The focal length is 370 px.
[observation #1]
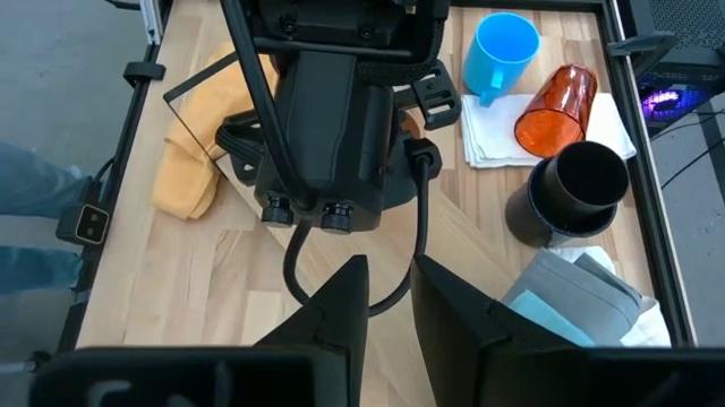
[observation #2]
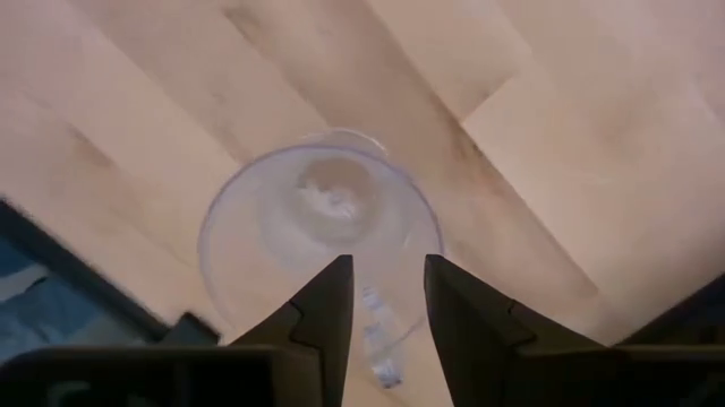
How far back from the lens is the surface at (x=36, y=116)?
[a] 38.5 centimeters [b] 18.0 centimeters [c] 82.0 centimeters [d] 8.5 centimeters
b
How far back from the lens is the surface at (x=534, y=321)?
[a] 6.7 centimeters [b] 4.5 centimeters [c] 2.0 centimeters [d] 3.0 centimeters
a
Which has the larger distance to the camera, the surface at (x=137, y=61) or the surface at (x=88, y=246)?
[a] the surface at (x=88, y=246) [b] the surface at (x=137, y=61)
a
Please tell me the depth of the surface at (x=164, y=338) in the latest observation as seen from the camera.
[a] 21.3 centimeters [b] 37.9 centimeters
a
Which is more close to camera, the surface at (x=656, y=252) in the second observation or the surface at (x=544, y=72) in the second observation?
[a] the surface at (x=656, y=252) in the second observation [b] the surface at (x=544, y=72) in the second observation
b
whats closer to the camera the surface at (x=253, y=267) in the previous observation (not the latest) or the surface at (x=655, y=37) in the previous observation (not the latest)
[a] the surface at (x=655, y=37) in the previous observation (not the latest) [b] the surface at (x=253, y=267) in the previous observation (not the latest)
b
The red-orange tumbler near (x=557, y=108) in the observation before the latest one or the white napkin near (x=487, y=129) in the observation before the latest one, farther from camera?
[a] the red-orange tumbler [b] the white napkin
b
